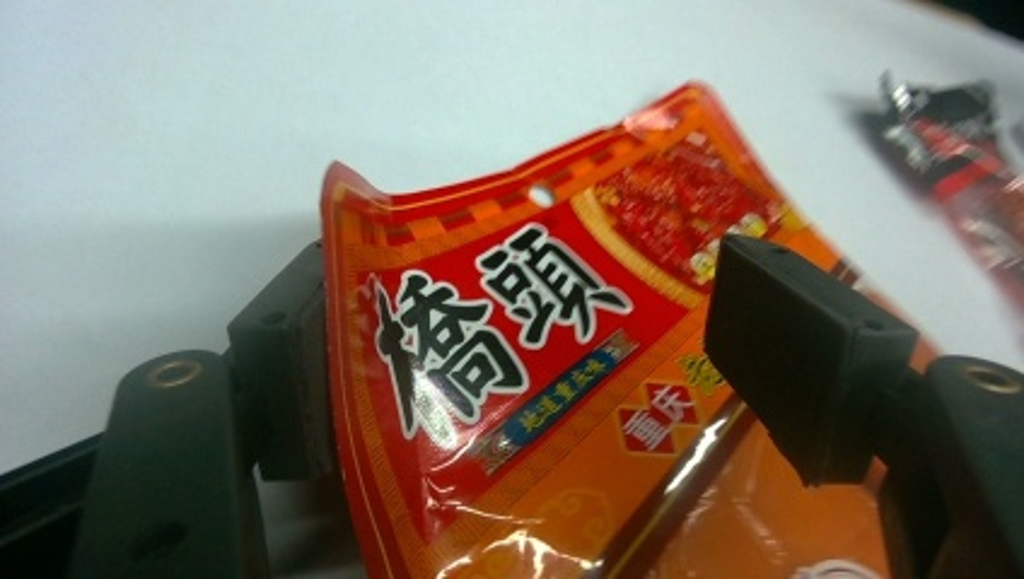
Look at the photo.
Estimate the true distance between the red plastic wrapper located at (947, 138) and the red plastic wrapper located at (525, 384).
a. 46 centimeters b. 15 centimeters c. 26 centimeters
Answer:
c.
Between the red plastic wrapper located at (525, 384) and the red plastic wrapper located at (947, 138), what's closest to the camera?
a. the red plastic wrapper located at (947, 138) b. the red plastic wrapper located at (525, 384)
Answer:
b.
